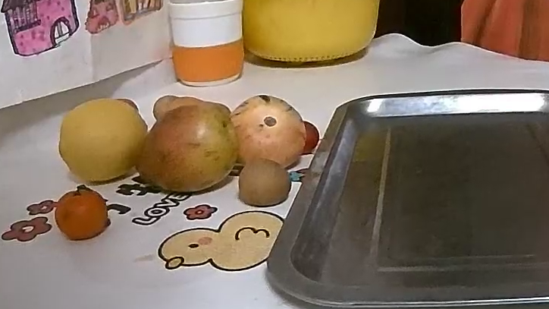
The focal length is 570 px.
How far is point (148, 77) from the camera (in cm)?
58.3
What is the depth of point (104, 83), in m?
0.522
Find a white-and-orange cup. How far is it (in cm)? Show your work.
Pixel: (205, 17)
Opposite edges: (171, 37), (242, 34)
Size in the image = √((242 - 171)² + (37 - 34)²) = 71 px
True size ≈ 7.7 cm
Distance from the camera = focal length × true size / size in the image = 570 × 7.7 / 71 = 61.8 cm
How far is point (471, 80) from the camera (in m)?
0.585
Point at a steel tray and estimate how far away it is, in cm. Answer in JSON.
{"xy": [441, 199], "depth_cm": 32.0}
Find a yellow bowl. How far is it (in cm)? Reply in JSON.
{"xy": [290, 24], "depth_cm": 61.8}
